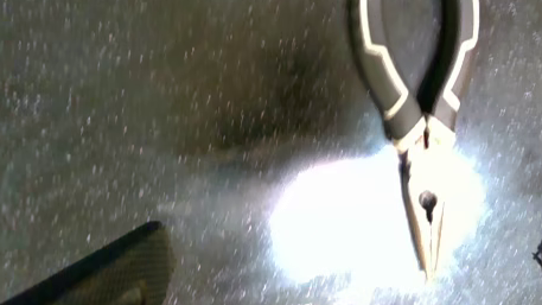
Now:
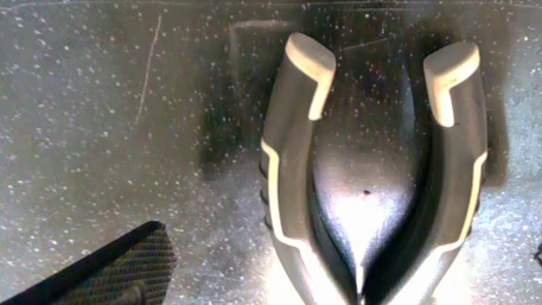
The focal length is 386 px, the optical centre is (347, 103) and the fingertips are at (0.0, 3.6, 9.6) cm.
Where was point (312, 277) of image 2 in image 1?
[391, 78]
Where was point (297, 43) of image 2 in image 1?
out of view
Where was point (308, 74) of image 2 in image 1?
out of view
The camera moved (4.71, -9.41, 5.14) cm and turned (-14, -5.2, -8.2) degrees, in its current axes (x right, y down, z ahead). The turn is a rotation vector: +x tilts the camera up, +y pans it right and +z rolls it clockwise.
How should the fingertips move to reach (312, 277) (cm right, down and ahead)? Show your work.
In image 1: (391, 78)
Lens distortion: small
Without the rotation = (391, 78) rotated by (14, 5.2, 8.2) degrees = (440, -11)
Shift in y = -11 - 277 = -288 px
Pixels from centre = -11 - 103 = -114 px
Depth = (focal length * move down - pixels from centre * move ahead) / shift = (386 * (-9.41) - (-114) * 5.14) / (-288) = (-3632.26 - (-585.96)) / (-288) = -3046.3 / (-288) = 10.6 cm
Right of the camera = (x - centre x) * depth / focal length = (312 - 347) * 10.6 / 386 = -1.0 cm
Down from the camera = (y - centre y) * depth / focal length = (277 - 103) * 10.6 / 386 = 4.8 cm
Offset = (right, down, depth) - fingertips = (-1.0, 4.8, 10.6) - (0.0, 3.6, 9.6) = (-1.0, 1.2, 1.0) cm
Is that point where the fingertips would close? maybe
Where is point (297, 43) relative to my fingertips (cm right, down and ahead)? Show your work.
In image 1: out of view, so can't triangulate
Depth ≈ 8.6 cm
Right of the camera = (x - centre x) * depth / focal length = (297 - 347) * 8.6 / 386 = -1.1 cm
Down from the camera = (y - centre y) * depth / focal length = (43 - 103) * 8.6 / 386 = -1.3 cm
Offset = (right, down, depth) - fingertips = (-1.1, -1.3, 8.6) - (0.0, 3.6, 9.6) = (-1.1, -4.9, -1.0) cm
Is that point where the fingertips would close? no
